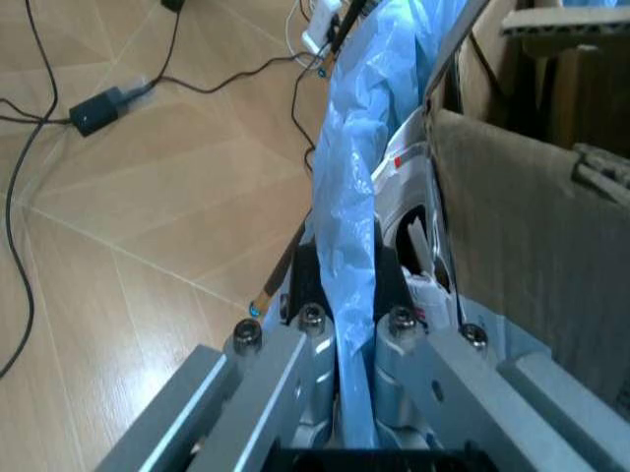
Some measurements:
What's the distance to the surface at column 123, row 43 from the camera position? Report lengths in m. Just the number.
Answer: 0.953
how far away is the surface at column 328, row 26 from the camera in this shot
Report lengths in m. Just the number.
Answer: 1.198
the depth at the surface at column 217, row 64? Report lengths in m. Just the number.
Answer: 1.062
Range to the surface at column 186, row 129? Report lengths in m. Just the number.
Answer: 0.932
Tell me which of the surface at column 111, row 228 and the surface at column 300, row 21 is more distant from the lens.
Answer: surface at column 300, row 21
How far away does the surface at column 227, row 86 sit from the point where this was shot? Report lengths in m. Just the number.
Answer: 1.046
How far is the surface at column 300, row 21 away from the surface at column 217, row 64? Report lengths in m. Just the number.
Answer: 0.432
